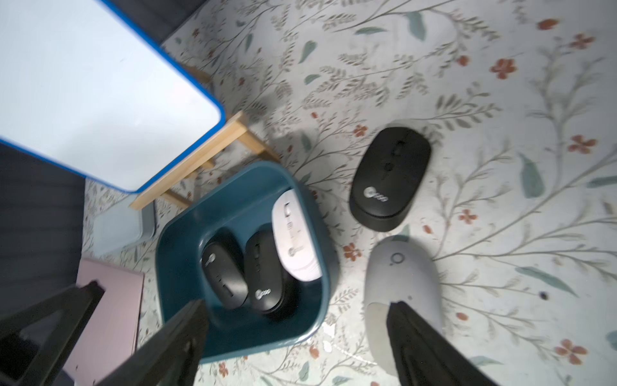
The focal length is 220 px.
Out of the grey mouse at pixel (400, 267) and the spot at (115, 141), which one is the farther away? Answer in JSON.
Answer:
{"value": "spot at (115, 141)"}
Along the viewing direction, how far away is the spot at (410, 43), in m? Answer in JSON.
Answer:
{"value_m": 0.230}
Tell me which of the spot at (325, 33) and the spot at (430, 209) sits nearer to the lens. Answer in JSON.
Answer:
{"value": "spot at (430, 209)"}
